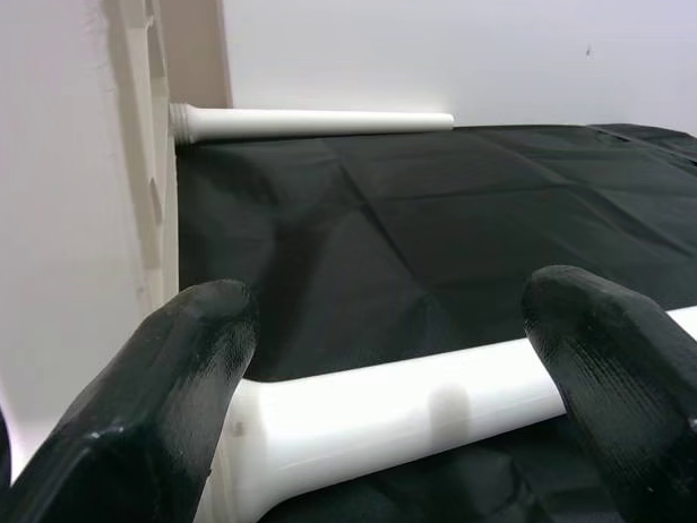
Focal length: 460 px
How far does point (264,257) sit from the leg seen at (419,411), in cm?
15.3

What's the distance to the leg seen at (419,411) from the camera position, in cm?
16.6

Report the depth value at point (77,50). Answer in cm.
9.0

Find the real distance, not the image one, between point (77,50) and point (65,130). Answer in cm.
1.6

What distance is point (307,219) from the camera at, in cm?
33.7

